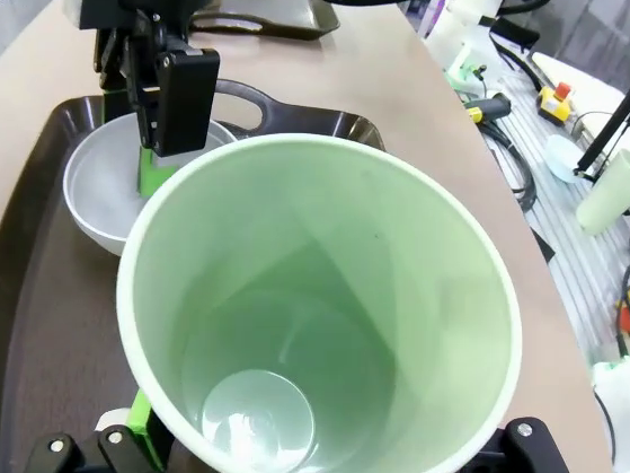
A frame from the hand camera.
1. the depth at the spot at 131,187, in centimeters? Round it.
27 centimeters
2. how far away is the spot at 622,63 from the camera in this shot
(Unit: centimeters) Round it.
289 centimeters
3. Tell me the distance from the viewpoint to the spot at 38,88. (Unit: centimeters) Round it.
34 centimeters
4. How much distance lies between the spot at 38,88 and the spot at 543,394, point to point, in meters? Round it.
0.54 meters
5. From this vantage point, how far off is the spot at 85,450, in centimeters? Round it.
8 centimeters
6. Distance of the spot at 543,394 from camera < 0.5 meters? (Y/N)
Y
